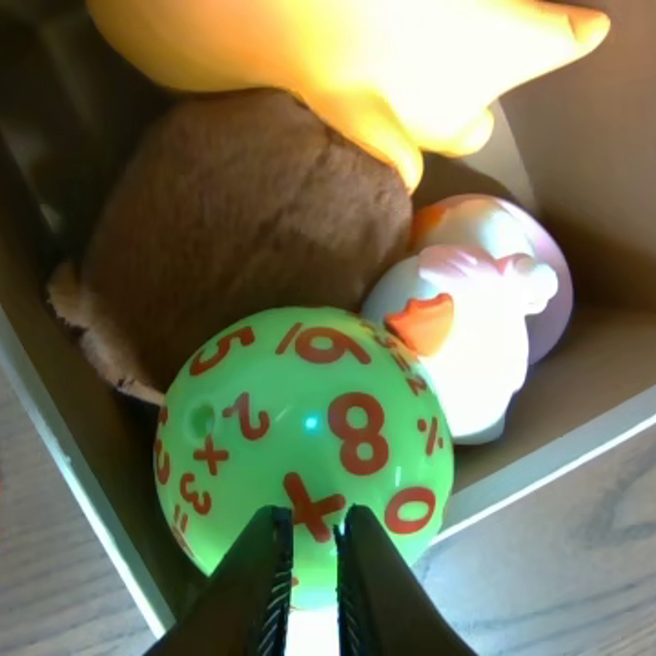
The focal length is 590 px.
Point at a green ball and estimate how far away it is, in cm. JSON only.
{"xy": [303, 421], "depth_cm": 10.7}
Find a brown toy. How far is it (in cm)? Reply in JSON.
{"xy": [254, 221], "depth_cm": 14.8}
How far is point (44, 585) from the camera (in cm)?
22.7
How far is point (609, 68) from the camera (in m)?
0.181
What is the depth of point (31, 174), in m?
0.210
